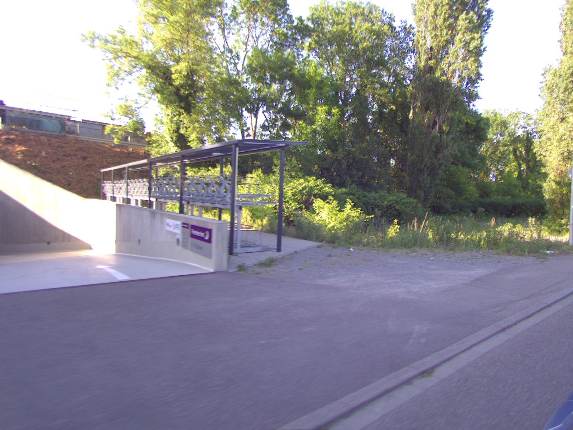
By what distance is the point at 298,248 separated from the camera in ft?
35.8

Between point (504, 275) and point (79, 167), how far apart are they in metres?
31.7

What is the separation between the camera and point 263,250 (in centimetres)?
1015

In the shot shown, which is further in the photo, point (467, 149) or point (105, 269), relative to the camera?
point (467, 149)

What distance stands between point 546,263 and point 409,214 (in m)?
18.9

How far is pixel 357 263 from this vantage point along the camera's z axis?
29.3 ft

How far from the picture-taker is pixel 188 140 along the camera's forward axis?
28990 millimetres

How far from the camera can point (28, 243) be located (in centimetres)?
2238

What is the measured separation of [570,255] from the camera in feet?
37.8

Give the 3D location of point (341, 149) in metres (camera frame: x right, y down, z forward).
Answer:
(4.89, -5.56, 31.35)

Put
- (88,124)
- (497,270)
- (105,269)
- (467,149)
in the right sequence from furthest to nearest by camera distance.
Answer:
(467,149) > (88,124) > (497,270) > (105,269)

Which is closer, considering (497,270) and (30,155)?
(497,270)

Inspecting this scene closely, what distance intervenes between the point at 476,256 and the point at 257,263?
7292 millimetres

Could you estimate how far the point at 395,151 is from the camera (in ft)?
140

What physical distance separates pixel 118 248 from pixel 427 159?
29.6 meters

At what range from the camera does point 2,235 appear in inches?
893

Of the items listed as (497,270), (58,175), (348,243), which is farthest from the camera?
(58,175)

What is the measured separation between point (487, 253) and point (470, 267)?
8.20ft

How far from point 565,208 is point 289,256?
27071 mm

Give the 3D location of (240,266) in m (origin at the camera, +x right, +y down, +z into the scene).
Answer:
(-0.97, 1.06, 7.64)

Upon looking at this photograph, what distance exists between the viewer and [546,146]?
2576 centimetres

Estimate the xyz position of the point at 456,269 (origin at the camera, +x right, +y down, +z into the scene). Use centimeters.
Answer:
(418, 128, 857)

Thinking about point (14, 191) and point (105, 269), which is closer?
point (105, 269)
